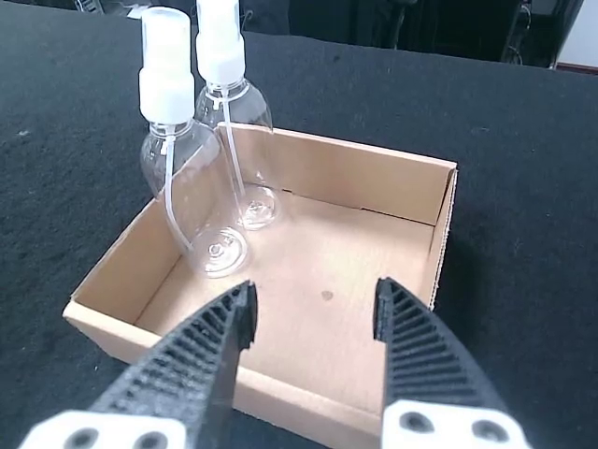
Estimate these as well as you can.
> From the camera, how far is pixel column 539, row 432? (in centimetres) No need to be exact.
19
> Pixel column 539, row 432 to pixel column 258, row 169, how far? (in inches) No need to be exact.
7
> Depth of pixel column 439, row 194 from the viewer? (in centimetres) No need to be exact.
24
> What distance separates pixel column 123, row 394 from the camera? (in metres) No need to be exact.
0.09
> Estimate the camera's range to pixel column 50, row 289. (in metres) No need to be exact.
0.26
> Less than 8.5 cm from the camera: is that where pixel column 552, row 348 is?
No.
